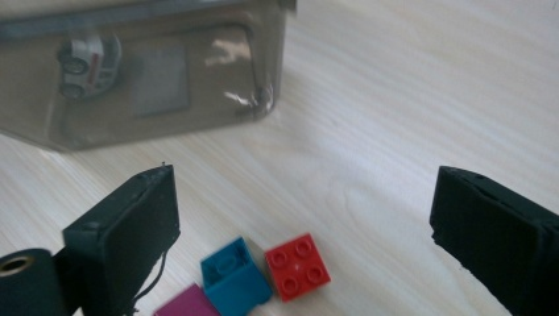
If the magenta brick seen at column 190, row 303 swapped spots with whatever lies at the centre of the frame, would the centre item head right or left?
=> left
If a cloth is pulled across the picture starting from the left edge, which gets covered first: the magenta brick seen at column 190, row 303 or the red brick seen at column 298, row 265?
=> the magenta brick
